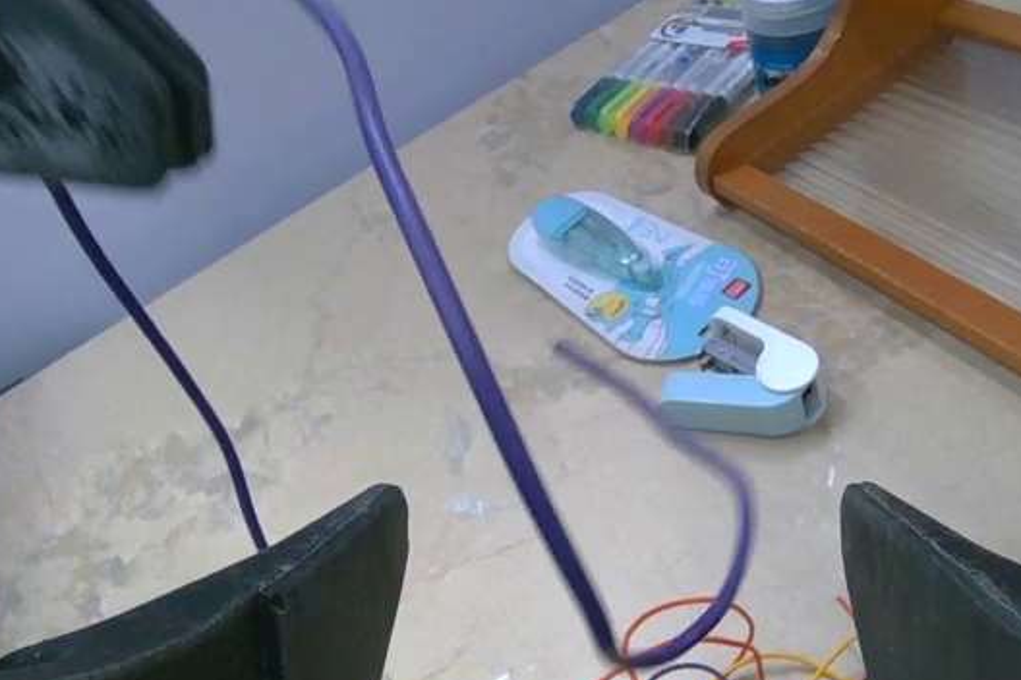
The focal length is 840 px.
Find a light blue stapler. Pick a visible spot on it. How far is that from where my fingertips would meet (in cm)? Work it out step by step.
Where the fingertips would meet: pixel (621, 499), depth ≈ 15.0 cm
Light blue stapler: pixel (755, 395), depth ≈ 34.1 cm
Forward = object depth - fingertip depth = 34.1 - 15.0 = 19.1 cm
Right of the fingertips ≈ 5.2 cm
Down from the fingertips ≈ -2.3 cm
Total distance = √(forward² + right² + down²) = √(19.1² + 5.2² + (-2.3)²) = 19.9 cm
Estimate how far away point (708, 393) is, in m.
0.349
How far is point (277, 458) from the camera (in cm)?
44.2
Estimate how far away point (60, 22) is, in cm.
8.1
